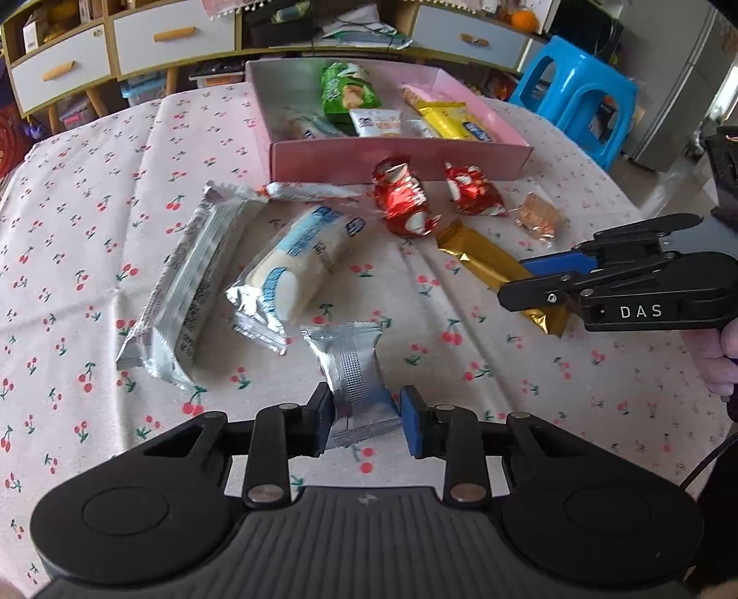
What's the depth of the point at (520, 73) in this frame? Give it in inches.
The point at (520, 73) sits 40.6 in from the camera.

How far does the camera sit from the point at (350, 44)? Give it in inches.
From the lens, the point at (350, 44) is about 31.8 in away.

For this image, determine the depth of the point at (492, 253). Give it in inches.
From the lens, the point at (492, 253) is about 8.4 in away.

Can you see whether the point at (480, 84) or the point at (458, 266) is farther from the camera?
Depth comparison of the point at (480, 84) and the point at (458, 266): the farther is the point at (480, 84).

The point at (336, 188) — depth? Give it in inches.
The distance between the lens and the point at (336, 188) is 7.9 in.

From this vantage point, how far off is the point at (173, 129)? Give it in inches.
From where the picture was taken, the point at (173, 129) is about 10.8 in away.

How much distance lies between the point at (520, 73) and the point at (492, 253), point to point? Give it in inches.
A straight line from the point at (520, 73) to the point at (492, 253) would be 53.2 in long.

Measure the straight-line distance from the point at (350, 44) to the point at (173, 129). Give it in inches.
The vector from the point at (350, 44) to the point at (173, 129) has a length of 33.1 in.

